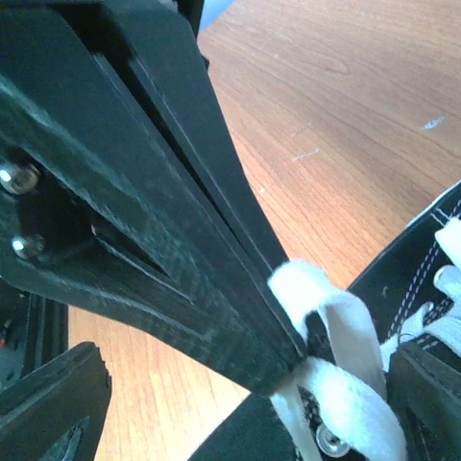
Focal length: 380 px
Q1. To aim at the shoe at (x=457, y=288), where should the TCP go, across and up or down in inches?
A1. Right 2.8 in / up 0.0 in.

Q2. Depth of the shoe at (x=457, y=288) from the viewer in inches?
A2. 4.9 in.

